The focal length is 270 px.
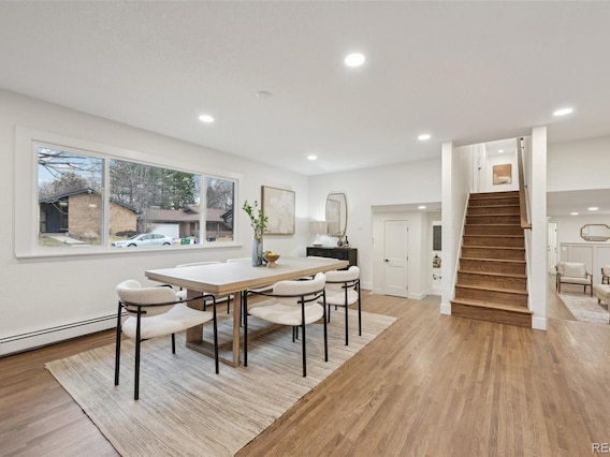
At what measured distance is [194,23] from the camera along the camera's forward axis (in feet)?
6.07

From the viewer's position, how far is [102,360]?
105 inches

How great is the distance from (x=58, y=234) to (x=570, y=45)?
5102mm

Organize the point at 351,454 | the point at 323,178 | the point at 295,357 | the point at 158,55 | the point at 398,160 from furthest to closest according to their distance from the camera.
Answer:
the point at 323,178 > the point at 398,160 > the point at 295,357 > the point at 158,55 > the point at 351,454

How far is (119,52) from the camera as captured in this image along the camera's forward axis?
2.19 metres

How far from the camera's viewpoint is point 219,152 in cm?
486

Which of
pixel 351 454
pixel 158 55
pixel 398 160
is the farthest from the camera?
pixel 398 160

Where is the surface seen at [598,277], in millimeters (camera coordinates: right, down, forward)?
(9738, 1620, 8558)

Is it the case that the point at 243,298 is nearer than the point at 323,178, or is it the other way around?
the point at 243,298

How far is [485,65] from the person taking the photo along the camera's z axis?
2172 mm

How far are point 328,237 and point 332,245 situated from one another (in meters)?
0.22

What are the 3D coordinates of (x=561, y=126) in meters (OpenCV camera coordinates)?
(3.32, -1.33, 3.37)

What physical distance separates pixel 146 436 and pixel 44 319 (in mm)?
2299

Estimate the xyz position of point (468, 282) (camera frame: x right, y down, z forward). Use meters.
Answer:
(2.72, 0.90, 4.38)

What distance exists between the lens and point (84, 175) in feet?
11.3

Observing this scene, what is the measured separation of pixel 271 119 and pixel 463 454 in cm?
352

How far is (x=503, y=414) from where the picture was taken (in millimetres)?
1818

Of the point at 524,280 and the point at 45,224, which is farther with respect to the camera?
the point at 524,280

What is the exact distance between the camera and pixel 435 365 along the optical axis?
255 cm

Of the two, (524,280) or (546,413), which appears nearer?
(546,413)

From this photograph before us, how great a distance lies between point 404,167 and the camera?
545 cm

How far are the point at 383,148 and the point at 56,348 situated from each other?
4963 mm

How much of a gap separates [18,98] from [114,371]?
289 centimetres
